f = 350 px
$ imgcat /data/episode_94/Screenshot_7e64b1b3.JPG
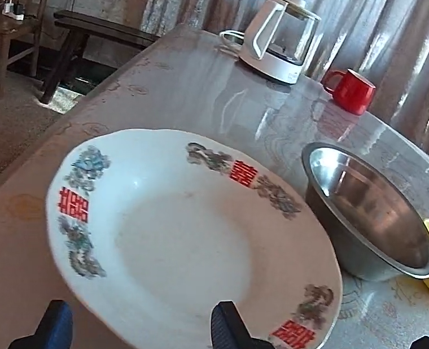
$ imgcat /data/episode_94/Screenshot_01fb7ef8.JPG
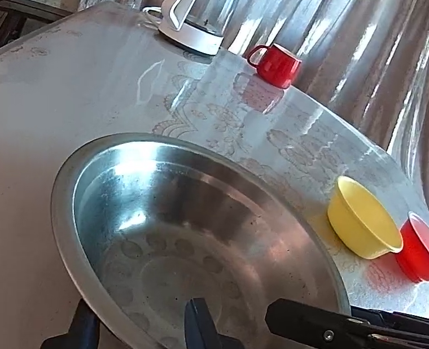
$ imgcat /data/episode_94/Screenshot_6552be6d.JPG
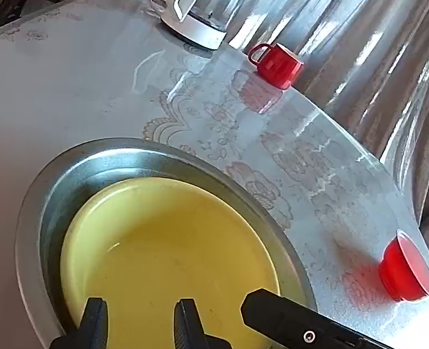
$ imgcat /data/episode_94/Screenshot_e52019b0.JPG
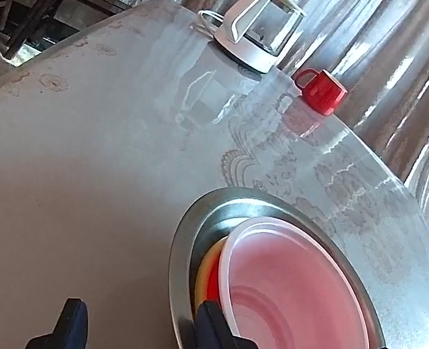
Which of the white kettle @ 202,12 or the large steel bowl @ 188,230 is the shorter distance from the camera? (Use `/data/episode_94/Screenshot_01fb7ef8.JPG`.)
the large steel bowl
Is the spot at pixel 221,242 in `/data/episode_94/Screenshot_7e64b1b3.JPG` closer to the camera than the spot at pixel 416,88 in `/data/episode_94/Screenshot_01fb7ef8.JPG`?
yes
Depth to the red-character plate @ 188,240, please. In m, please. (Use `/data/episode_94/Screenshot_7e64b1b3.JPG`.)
about 0.23 m
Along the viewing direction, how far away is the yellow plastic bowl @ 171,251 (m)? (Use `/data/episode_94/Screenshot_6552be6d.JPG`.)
about 0.20 m
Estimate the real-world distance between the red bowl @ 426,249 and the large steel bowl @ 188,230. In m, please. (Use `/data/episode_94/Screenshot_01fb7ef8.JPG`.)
about 0.34 m
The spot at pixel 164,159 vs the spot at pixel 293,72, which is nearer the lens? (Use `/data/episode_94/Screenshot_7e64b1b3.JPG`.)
the spot at pixel 164,159
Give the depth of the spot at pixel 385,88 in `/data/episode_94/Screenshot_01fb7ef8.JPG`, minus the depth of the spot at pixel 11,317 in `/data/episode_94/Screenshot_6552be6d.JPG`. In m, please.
1.62 m
